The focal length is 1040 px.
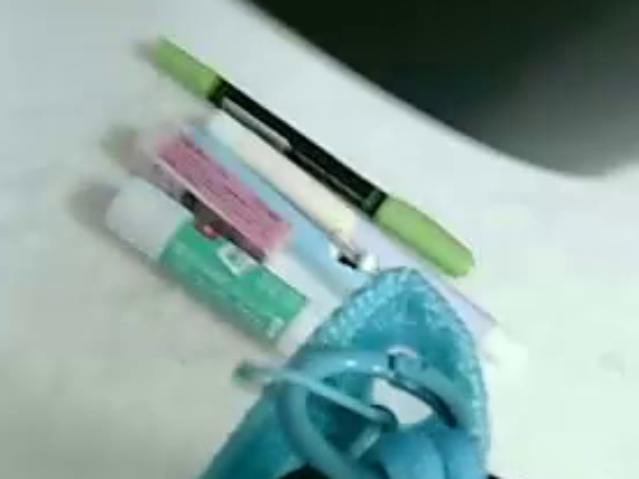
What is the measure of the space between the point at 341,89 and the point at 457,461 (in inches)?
9.03

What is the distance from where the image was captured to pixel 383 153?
33.3 cm

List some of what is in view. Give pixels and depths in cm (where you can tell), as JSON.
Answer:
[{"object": "green-capped pen", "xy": [316, 163]}, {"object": "green stick", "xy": [204, 255], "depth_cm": 30.1}, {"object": "blue see-through pouch", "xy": [397, 341]}, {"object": "pink marker", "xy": [214, 190], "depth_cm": 30.9}]

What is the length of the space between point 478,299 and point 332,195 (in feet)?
0.18

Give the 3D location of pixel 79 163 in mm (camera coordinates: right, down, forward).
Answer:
(-66, -21, 308)

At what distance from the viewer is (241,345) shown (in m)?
0.30

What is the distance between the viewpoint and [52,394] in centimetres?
28.3

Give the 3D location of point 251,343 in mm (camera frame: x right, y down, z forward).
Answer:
(-20, 30, 301)

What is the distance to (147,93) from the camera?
0.32 metres

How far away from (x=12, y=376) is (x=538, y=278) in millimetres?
159

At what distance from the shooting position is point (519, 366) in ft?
1.04

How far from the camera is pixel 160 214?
0.31 metres

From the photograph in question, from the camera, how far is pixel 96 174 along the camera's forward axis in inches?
12.11

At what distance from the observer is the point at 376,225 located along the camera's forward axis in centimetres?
31.9

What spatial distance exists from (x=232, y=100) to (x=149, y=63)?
27mm
